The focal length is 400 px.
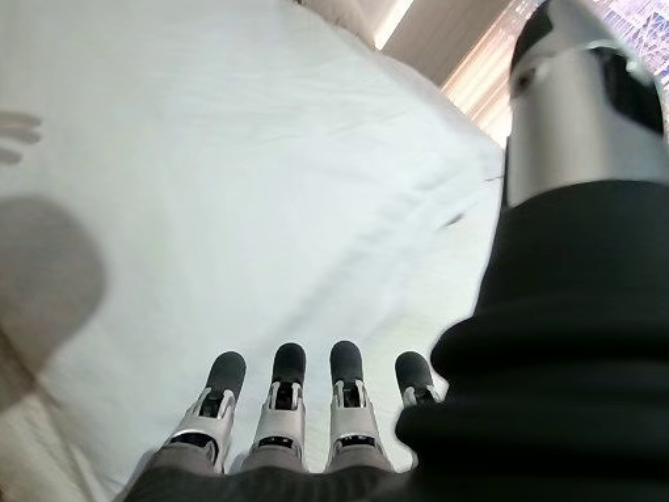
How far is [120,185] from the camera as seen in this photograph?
329mm

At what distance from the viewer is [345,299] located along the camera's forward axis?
1.136ft

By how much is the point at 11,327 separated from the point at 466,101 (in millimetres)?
3399

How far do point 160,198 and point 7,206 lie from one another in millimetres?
128

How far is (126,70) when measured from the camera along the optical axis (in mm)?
391

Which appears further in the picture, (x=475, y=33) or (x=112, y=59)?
(x=475, y=33)

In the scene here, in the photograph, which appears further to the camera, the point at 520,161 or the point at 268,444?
the point at 268,444

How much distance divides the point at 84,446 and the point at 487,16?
3.340 m

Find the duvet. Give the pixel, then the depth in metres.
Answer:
[163,160], 0.339 metres

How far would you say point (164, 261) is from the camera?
332mm

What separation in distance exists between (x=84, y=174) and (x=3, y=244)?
91 mm

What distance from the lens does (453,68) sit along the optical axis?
122.40 inches

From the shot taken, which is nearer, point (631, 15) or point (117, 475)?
point (117, 475)

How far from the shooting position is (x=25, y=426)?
11.29 inches

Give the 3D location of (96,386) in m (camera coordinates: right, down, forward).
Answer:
(-0.182, 0.103, 0.300)

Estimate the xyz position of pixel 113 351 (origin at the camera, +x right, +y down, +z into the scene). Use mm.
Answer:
(-174, 80, 312)

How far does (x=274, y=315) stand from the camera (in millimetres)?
331

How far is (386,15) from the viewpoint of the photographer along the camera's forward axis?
2861 millimetres
